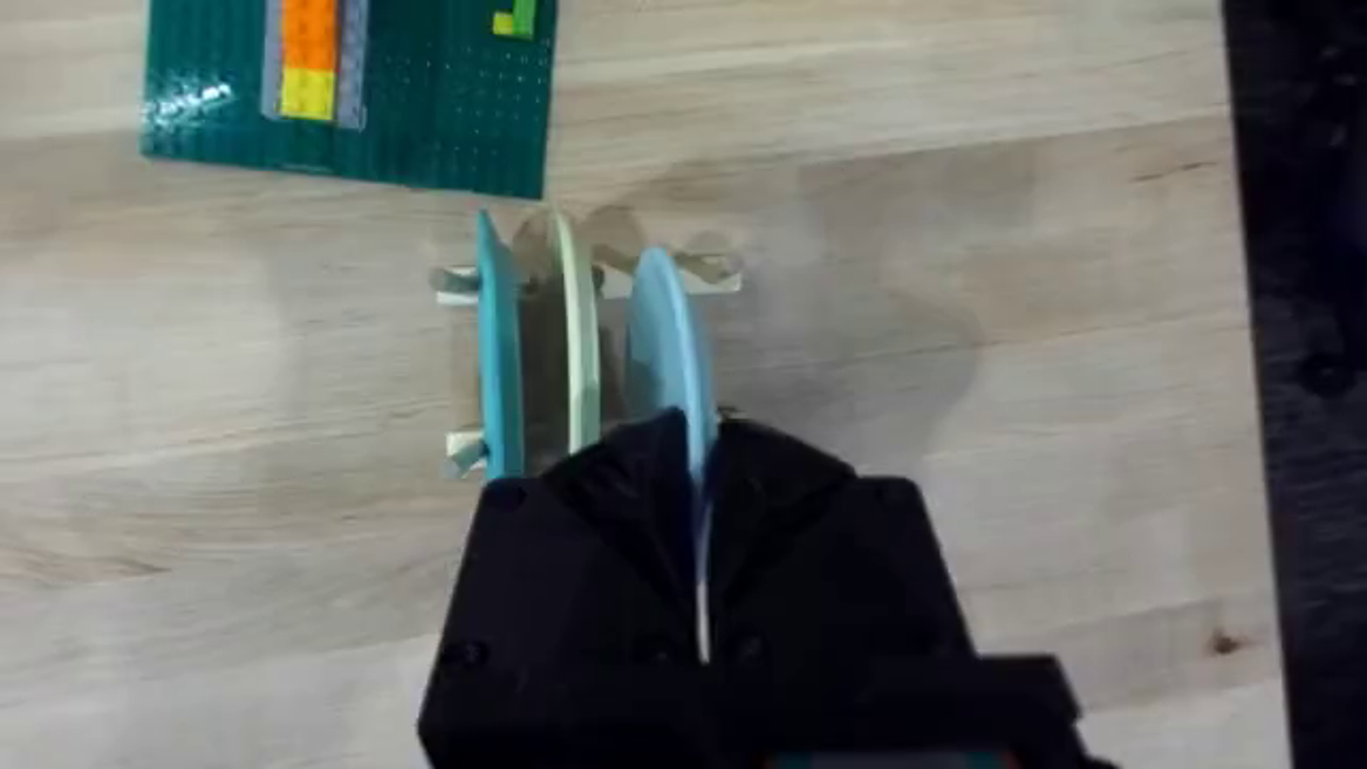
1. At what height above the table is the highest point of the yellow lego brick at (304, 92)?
70 millimetres
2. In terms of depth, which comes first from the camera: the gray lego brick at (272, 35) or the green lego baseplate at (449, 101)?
The gray lego brick
